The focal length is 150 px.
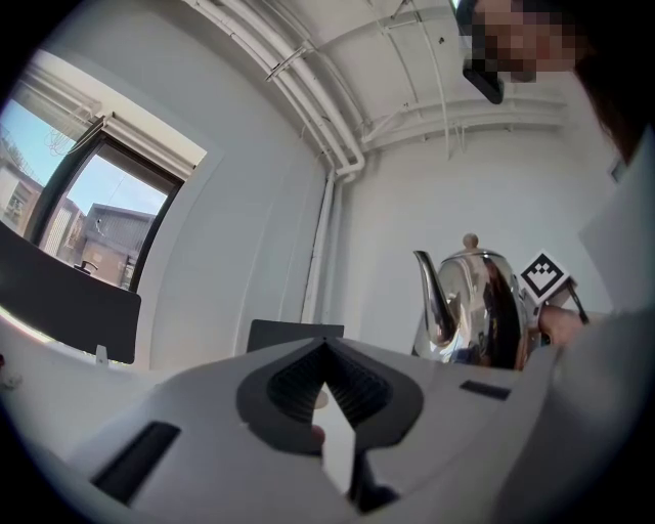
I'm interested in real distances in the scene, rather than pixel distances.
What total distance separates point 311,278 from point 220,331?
0.777 meters

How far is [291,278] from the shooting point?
115.8 cm

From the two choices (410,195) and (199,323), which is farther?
(410,195)

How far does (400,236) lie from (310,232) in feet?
2.978

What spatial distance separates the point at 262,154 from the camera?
3.104 feet

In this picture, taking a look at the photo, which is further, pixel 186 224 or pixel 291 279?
pixel 291 279

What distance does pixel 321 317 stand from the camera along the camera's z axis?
1.326 metres

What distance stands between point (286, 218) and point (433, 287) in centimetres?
114.7

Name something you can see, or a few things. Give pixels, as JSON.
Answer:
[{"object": "kettle", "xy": [471, 308]}]

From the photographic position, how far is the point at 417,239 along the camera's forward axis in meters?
1.381

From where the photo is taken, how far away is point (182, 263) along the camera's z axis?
0.560 metres

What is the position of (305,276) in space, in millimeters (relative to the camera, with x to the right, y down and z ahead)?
(-179, 127, 1296)

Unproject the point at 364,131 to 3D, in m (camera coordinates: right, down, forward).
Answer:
(0.517, -1.770, 1.696)

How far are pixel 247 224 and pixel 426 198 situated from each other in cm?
173.7

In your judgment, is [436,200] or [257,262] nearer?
[257,262]

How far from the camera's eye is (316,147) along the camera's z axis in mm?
1495

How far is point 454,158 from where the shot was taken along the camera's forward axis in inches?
53.50

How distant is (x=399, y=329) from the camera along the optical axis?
121.7 centimetres
